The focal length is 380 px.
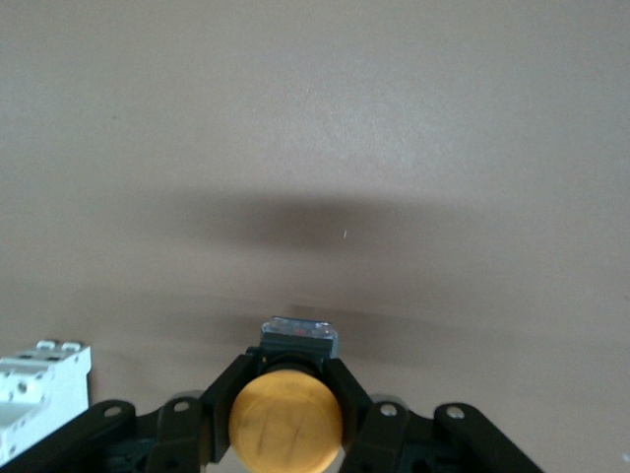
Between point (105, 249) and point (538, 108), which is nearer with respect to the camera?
point (538, 108)

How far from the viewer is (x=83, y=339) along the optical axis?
24.4 cm

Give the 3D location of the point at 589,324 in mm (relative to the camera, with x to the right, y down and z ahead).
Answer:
(163, 52, 227)

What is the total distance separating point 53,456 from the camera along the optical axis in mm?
90

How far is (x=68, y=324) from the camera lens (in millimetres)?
243

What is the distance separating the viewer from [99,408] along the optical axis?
107 mm

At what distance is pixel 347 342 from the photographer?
0.773 ft

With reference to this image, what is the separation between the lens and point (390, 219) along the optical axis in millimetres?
222

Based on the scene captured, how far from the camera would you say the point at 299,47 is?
0.688 ft

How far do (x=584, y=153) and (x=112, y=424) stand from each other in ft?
0.826

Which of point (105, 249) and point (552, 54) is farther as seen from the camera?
point (105, 249)

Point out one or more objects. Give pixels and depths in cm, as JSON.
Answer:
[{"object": "yellow cap", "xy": [286, 419], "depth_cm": 12.4}]

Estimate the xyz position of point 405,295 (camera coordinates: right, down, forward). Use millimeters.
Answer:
(53, 34, 229)

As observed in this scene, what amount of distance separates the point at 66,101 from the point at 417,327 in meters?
0.248

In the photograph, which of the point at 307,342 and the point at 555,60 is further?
the point at 555,60

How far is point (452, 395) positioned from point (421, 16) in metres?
0.223

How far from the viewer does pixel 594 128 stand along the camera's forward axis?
0.209m
